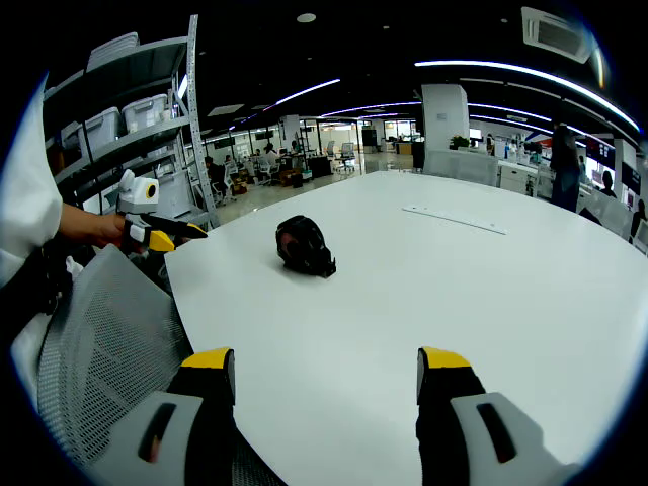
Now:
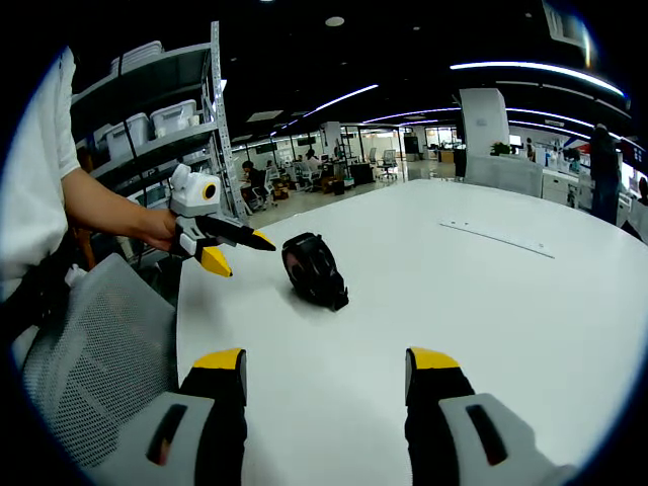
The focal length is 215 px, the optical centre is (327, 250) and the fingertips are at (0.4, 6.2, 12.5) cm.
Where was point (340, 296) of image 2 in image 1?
[329, 265]
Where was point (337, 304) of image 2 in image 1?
[328, 272]
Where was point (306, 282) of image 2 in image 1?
[301, 256]
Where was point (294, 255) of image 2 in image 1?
[289, 234]
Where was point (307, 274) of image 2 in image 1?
[302, 248]
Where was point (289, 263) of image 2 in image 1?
[283, 242]
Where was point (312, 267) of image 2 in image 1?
[307, 242]
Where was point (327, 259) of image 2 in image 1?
[319, 235]
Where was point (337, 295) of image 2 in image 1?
[327, 265]
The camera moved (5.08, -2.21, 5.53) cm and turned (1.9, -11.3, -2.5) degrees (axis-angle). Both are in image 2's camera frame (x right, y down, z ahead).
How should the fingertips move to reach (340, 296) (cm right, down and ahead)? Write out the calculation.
Same point in image 1: (329, 265)
Lens distortion: small
Corrected for the turn = (329, 265) rotated by (-1.9, 11.3, 2.5) degrees = (371, 274)
Parallax in x = 371 - 340 = 31 px
Pixels from centre = 371 - 327 = 44 px
Depth = (focal length * move right - pixels from centre * move ahead) / parallax = (215 * 5.08 - 44 * 5.53) / 31 = (1092.2 - 243.32) / 31 = 848.88 / 31 = 27.4 cm
Right of the camera = (x - centre x) * depth / focal length = (340 - 327) * 27.4 / 215 = 1.7 cm
Down from the camera = (y - centre y) * depth / focal length = (296 - 250) * 27.4 / 215 = 5.9 cm
Offset = (right, down, depth) - fingertips = (1.7, 5.9, 27.4) - (0.4, 6.2, 12.5) = (1.3, -0.3, 14.9) cm
Between the fingers? no
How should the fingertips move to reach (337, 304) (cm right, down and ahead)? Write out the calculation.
Same point in image 1: (328, 272)
Lens distortion: small
Corrected for the turn = (328, 272) rotated by (-1.9, 11.3, 2.5) degrees = (370, 281)
Parallax in x = 370 - 337 = 33 px
Pixels from centre = 370 - 327 = 43 px
Depth = (focal length * move right - pixels from centre * move ahead) / parallax = (215 * 5.08 - 43 * 5.53) / 33 = (1092.2 - 237.79) / 33 = 854.41 / 33 = 25.9 cm
Right of the camera = (x - centre x) * depth / focal length = (337 - 327) * 25.9 / 215 = 1.2 cm
Down from the camera = (y - centre y) * depth / focal length = (304 - 250) * 25.9 / 215 = 6.5 cm
Offset = (right, down, depth) - fingertips = (1.2, 6.5, 25.9) - (0.4, 6.2, 12.5) = (0.8, 0.3, 13.4) cm
Between the fingers? no
